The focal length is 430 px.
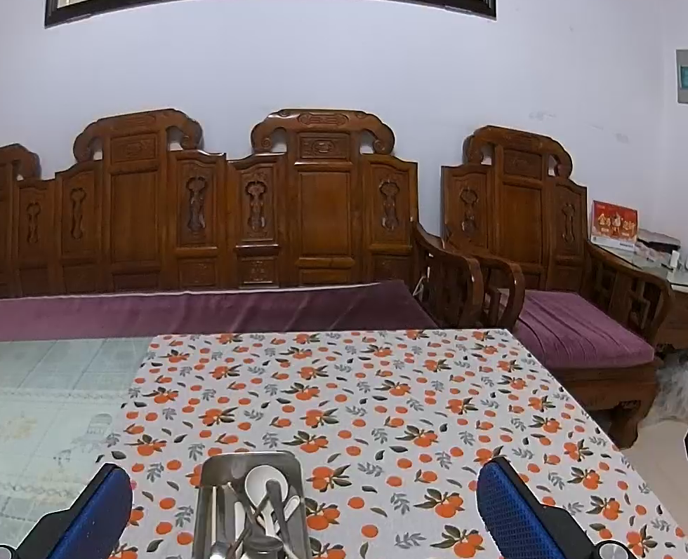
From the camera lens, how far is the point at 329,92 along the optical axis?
151.8 centimetres

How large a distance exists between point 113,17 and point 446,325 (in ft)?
5.488

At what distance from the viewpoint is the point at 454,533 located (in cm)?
44.8

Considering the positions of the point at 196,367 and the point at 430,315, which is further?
the point at 430,315

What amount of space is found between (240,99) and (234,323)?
2.768ft

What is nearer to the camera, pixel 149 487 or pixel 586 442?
pixel 149 487

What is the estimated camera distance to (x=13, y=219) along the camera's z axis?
1386mm

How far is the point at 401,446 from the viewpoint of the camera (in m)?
0.606

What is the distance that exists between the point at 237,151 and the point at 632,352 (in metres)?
1.535

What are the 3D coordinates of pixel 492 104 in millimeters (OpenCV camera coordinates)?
(610, -727, 1597)

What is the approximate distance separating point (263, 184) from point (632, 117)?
5.773ft

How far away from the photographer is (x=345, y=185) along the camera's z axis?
5.153 feet

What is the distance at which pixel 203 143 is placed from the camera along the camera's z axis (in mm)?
1508

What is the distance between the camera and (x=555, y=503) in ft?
1.601

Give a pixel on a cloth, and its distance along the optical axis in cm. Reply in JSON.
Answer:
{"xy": [377, 428], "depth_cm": 64.2}

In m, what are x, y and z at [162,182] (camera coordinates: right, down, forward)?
(-0.659, -0.380, 1.475)

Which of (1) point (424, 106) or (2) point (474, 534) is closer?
(2) point (474, 534)

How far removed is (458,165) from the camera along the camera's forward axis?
1.651 m
